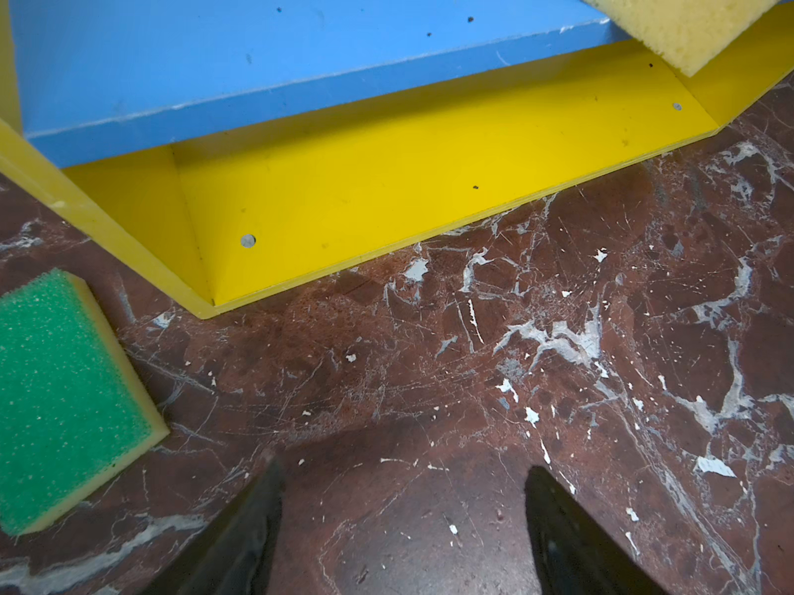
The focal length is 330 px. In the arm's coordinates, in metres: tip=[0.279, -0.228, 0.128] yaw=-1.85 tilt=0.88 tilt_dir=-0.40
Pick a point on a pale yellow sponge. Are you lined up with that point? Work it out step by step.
Pale yellow sponge: pixel (688, 29)
Where the gripper would land if lowered straight down: (372, 468)
Offset right in the image ≈ 0.121 m
Offset up in the image ≈ 0.164 m
Image right, in the arm's axes = (cos(yaw), sin(yaw)) = (cos(-1.85), sin(-1.85)) = (-0.276, -0.961)
Image up, in the arm's axes = (-sin(yaw), cos(yaw)) = (0.961, -0.276)
Move = offset right * image right + offset up * image up = 0.121 * (-0.276, -0.961) + 0.164 * (0.961, -0.276) = (0.124, -0.162) m
New position = tip + move = (0.279, -0.228) + (0.124, -0.162) = (0.403, -0.390) m
Distance to move = sqrt(0.124^2 + (-0.162)^2) = 0.204 m
Lined up (within 0.02 m)? 0.204 >= 0.02, so no
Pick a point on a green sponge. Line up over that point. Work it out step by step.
Green sponge: pixel (55, 414)
Where the gripper would land if lowered straight down: (372, 468)
Offset right in the image ≈ -0.168 m
Offset up in the image ≈ 0.028 m
Image right, in the arm's axes = (cos(yaw), sin(yaw)) = (cos(-1.85), sin(-1.85)) = (-0.276, -0.961)
Image up, in the arm's axes = (-sin(yaw), cos(yaw)) = (0.961, -0.276)
Move = offset right * image right + offset up * image up = -0.168 * (-0.276, -0.961) + 0.028 * (0.961, -0.276) = (0.073, 0.154) m
New position = tip + move = (0.279, -0.228) + (0.073, 0.154) = (0.352, -0.074) m
Distance to move = sqrt(0.073^2 + 0.154^2) = 0.170 m
Lined up to begin with (within 0.02 m)? 0.170 >= 0.02, so no
